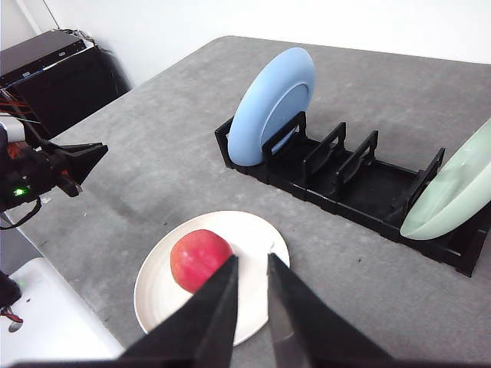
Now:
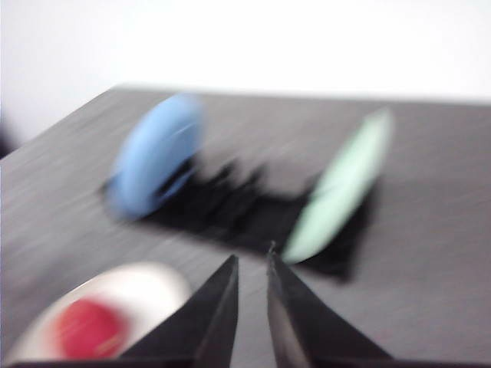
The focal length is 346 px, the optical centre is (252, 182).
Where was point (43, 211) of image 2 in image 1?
[160, 147]
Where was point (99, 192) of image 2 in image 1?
[210, 135]
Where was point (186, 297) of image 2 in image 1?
[284, 249]
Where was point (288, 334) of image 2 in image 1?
on the gripper
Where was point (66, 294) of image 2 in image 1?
[179, 224]
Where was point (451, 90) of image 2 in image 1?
out of view
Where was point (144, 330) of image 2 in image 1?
[244, 271]
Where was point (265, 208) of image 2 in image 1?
[373, 177]
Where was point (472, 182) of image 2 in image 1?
out of view
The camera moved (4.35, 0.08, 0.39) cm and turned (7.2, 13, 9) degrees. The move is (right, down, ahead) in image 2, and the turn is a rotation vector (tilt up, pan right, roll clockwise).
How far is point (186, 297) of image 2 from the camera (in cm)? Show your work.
Same point in image 1: (284, 249)
Lens distortion: small
Without the rotation = (284, 249) rotated by (-7.2, -13, -9) degrees = (219, 296)
Shift in x = 219 - 186 = 33 px
Pixels from centre = 219 - 252 = -33 px
Depth = (focal length × move right - pixels from centre × move ahead) / shift = (346 × 4.35 - (-33) × 0.39) / 33 = (1505.1 - (-12.87)) / 33 = 1517.97 / 33 = 46.0 cm
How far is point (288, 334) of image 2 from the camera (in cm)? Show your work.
Same point in image 1: it moves with the camera, so can't triangulate
Estimated depth ≈ 8.3 cm
